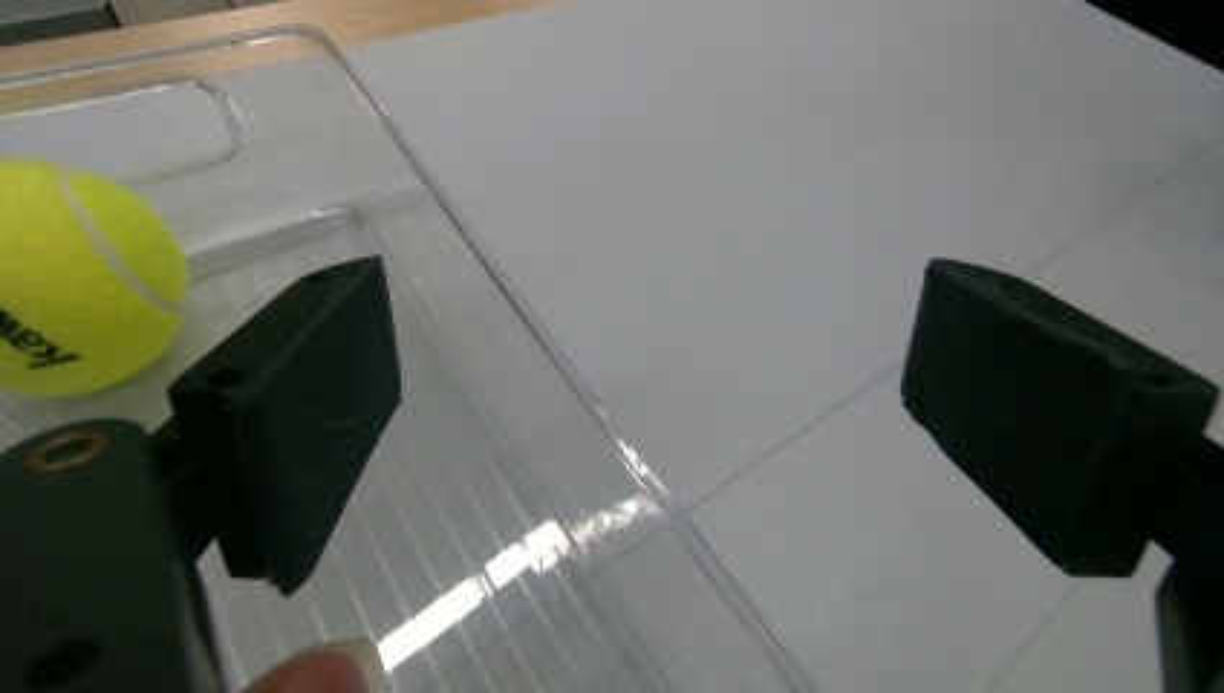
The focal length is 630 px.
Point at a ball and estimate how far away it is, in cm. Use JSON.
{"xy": [79, 284], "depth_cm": 16.1}
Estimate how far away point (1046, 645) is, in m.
0.191
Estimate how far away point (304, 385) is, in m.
0.074
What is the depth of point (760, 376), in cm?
23.4
